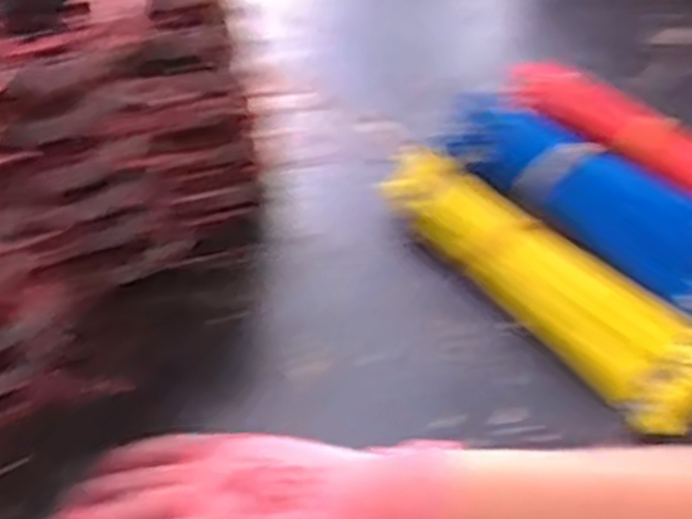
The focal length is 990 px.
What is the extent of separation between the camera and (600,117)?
71.8cm

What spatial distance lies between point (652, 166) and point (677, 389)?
194 mm

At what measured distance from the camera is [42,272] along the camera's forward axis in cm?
53.8

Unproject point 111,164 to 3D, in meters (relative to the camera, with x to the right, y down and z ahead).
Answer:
(-0.131, -0.053, 0.551)

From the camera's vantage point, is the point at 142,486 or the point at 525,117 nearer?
the point at 142,486

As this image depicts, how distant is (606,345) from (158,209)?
0.918ft

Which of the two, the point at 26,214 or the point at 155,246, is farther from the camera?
the point at 155,246

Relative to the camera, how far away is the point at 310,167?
2.202 feet

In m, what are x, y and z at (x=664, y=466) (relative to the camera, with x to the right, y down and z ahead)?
(0.143, 0.093, 0.444)

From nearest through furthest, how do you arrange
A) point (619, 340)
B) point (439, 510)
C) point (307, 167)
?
1. point (439, 510)
2. point (619, 340)
3. point (307, 167)

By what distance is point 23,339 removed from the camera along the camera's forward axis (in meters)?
0.544

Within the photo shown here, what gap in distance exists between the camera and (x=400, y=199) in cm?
64.6

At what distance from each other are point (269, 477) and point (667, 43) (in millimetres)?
575

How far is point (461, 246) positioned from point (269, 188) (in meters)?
0.143

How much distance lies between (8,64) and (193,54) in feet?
0.384

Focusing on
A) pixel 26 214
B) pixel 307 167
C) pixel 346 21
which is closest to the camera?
pixel 26 214

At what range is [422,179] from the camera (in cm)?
64.3

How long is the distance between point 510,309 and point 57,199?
0.903ft

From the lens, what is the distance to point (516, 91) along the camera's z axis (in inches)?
29.47

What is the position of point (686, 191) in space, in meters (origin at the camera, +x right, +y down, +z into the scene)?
(0.231, -0.046, 0.670)

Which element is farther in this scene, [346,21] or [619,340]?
[346,21]

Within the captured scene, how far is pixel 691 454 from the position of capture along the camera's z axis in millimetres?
446

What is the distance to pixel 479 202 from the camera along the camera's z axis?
25.37 inches
